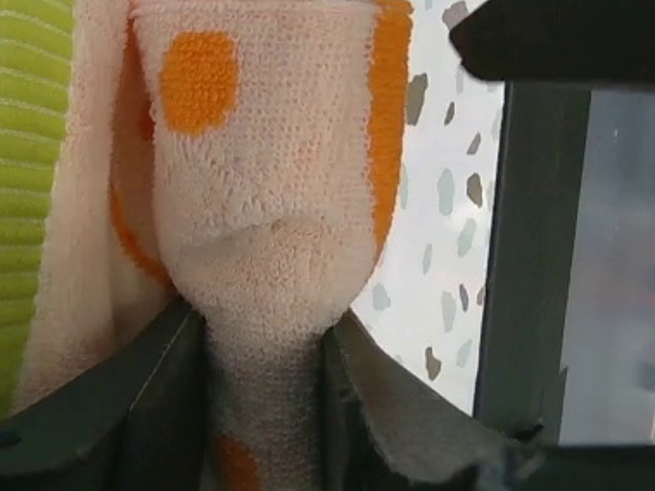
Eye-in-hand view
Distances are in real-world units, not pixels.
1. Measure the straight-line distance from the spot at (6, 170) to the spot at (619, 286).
~49.9 cm
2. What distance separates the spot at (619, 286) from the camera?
~51.7 cm
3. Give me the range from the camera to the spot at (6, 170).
~9.6 cm
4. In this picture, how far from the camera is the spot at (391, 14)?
~10.5 cm
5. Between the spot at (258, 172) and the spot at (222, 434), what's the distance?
~5.2 cm
